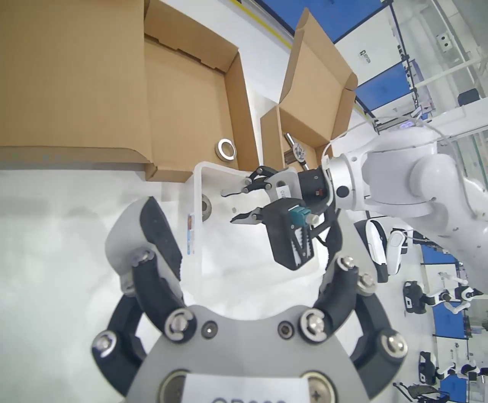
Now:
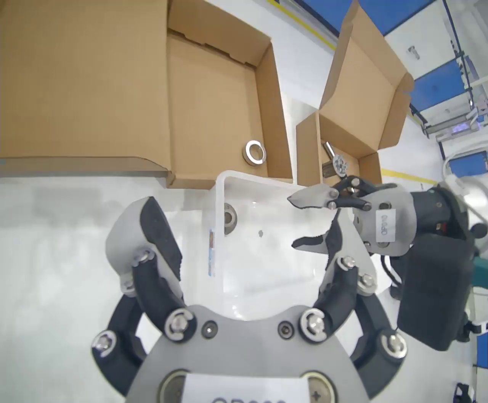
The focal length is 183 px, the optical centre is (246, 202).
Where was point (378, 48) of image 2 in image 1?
[327, 51]
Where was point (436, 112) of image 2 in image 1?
[385, 111]
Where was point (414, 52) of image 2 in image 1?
[365, 56]
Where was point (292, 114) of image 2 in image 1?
[256, 107]
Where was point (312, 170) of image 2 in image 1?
[276, 157]
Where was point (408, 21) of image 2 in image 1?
[361, 26]
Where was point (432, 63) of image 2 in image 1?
[382, 65]
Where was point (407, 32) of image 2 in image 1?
[359, 37]
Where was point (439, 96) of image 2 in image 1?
[388, 96]
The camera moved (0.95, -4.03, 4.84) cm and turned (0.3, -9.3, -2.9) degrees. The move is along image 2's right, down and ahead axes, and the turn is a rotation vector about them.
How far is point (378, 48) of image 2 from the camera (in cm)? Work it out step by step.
In image 1: (327, 51)
Lens distortion: too large to triangulate
Depth ~ 43.5 cm
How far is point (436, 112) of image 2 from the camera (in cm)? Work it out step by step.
In image 1: (385, 111)
Lens distortion: too large to triangulate
Depth ~ 334.3 cm
